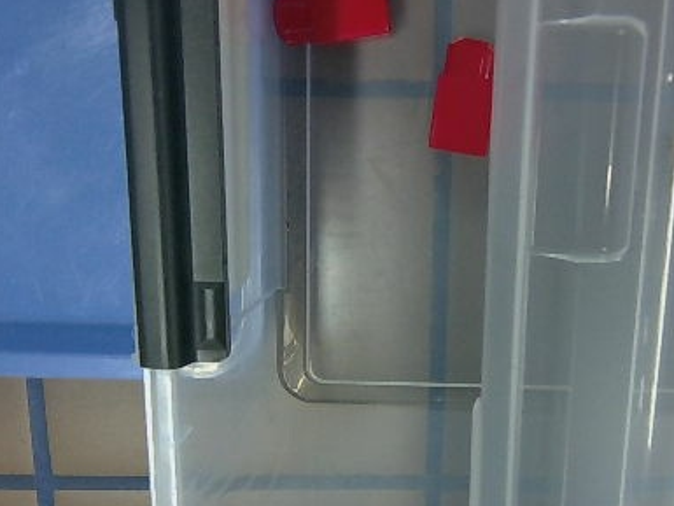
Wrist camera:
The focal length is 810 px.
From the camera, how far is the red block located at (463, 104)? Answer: 413mm.
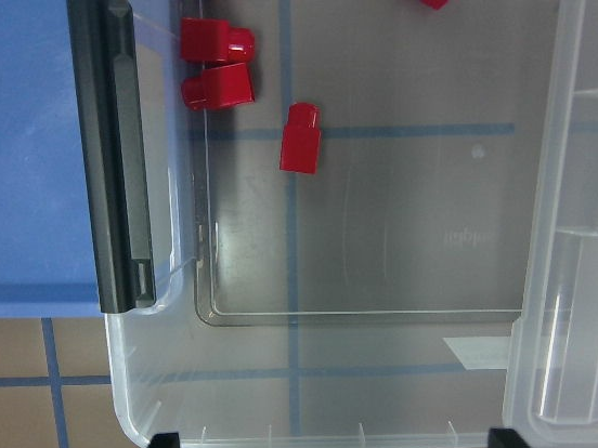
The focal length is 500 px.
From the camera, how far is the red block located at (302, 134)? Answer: 417mm.
